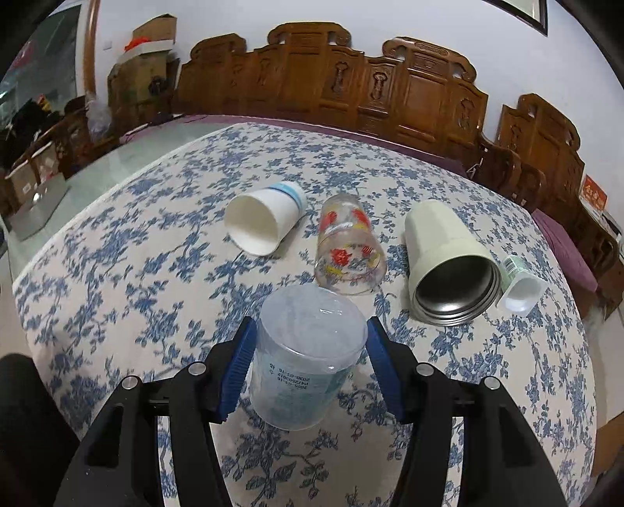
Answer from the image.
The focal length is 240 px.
Give me the range from the camera to the surface at column 363, row 391. Reply in plain English.
The camera is separated from the surface at column 363, row 391 by 167 mm.
Give me the range from the camera to the surface at column 145, row 108. Reply in plain English.
The camera is separated from the surface at column 145, row 108 by 1152 mm.
Give me the range from the camera to the surface at column 165, row 169. Reply in plain English.
The camera is separated from the surface at column 165, row 169 by 416 mm.
Give me the range from the camera to the surface at column 132, row 237. Reply in plain English.
The camera is separated from the surface at column 132, row 237 by 263 mm.
Give me the range from the camera to the surface at column 273, row 189. Reply in plain English.
The camera is separated from the surface at column 273, row 189 by 252 mm.
Give me the range from the camera to the surface at column 329, row 99. Reply in plain English.
The camera is separated from the surface at column 329, row 99 by 1106 mm.
What distance separates the surface at column 387, row 350 from the camera? Reply in plain English.
Along the camera's viewing axis, the surface at column 387, row 350 is 89 mm out.
